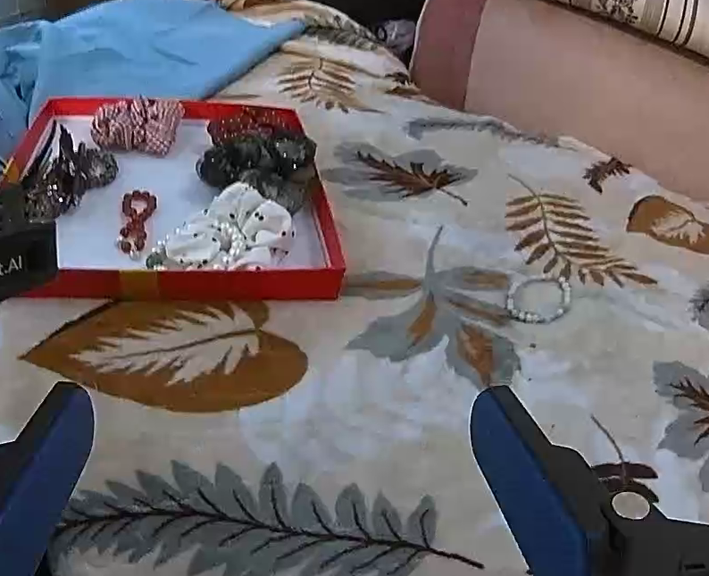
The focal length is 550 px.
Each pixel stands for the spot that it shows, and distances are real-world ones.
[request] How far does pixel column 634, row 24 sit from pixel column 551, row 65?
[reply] around 5.4 inches
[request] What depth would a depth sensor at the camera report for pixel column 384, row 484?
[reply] around 11.1 inches
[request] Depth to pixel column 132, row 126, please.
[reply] around 18.1 inches
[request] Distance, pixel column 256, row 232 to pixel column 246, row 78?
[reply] around 14.7 inches
